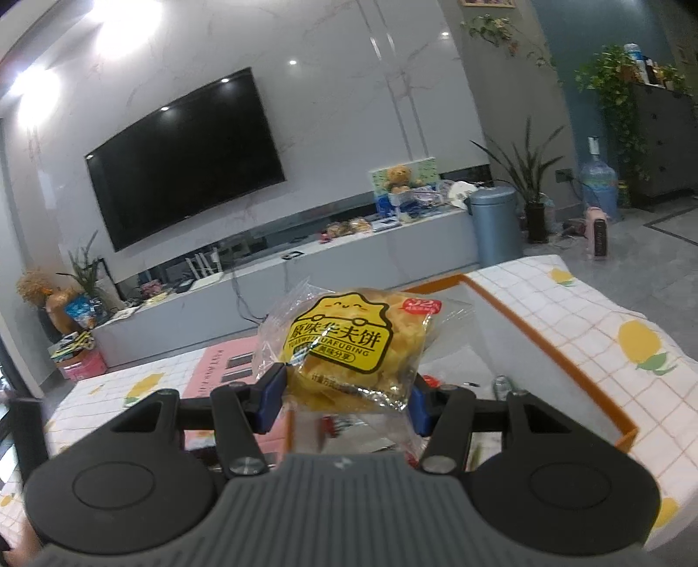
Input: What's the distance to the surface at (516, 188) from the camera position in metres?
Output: 1.67m.
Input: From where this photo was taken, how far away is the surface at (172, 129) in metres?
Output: 1.43m.
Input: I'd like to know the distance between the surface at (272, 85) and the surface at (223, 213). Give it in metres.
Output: 0.77m.
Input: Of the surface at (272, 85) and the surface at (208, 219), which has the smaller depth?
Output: The surface at (272, 85).
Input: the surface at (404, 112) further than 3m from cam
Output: No.
